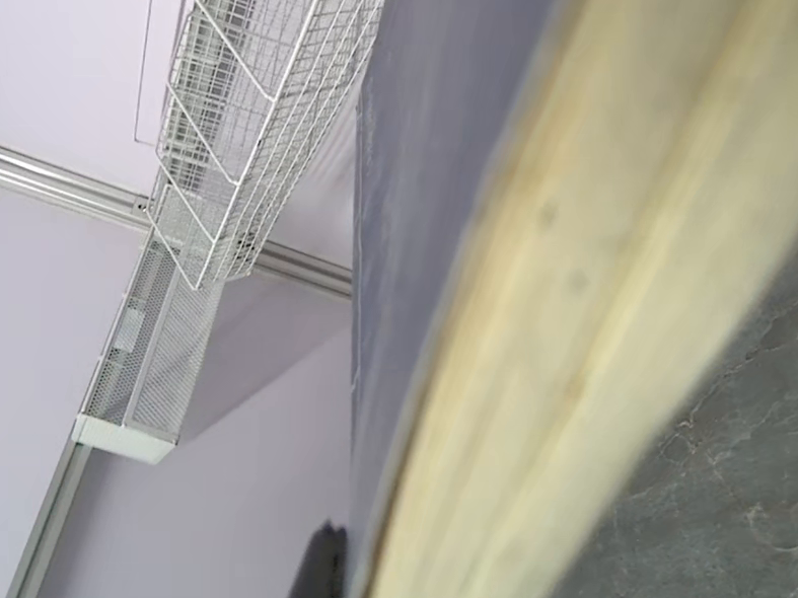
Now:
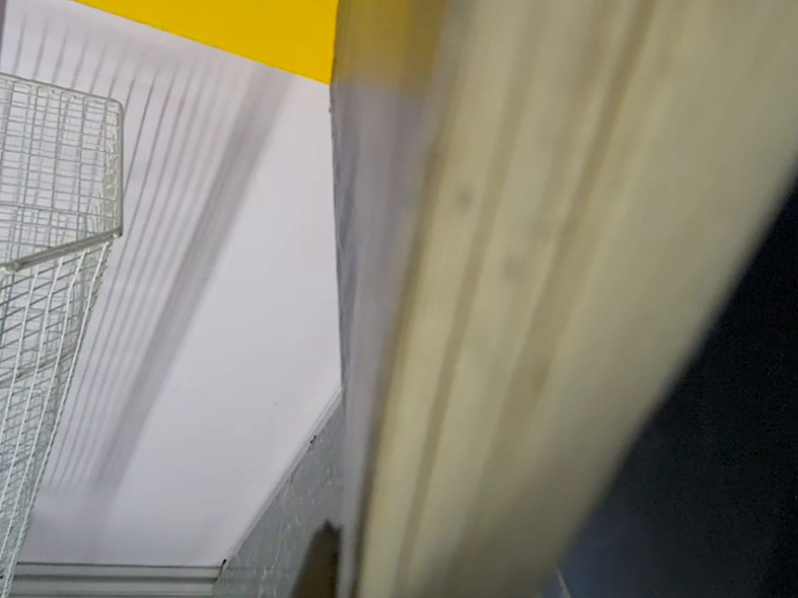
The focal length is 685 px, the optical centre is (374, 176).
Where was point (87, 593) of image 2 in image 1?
[309, 280]
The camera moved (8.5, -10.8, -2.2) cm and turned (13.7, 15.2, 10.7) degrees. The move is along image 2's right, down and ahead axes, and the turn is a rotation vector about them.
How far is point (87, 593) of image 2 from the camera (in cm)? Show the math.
Same point in image 1: (309, 280)
Lens distortion: small, but non-square pixels can throw off triangulation
Estimated depth ≈ 89.6 cm
